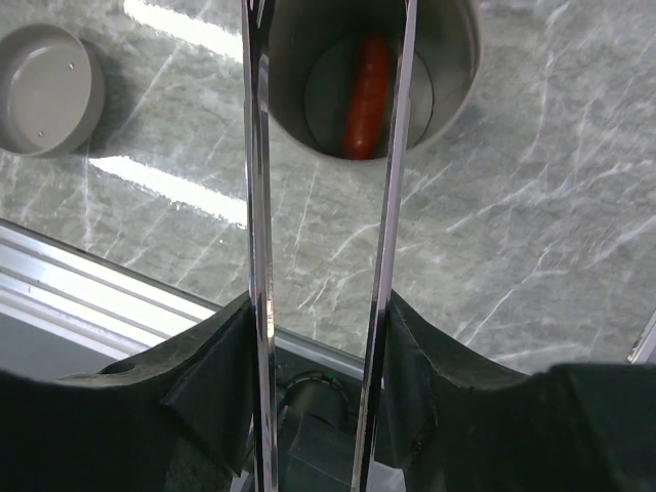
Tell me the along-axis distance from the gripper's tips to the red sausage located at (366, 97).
Around 20.6 centimetres forward.
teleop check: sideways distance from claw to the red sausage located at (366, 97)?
About 2.7 centimetres to the right.
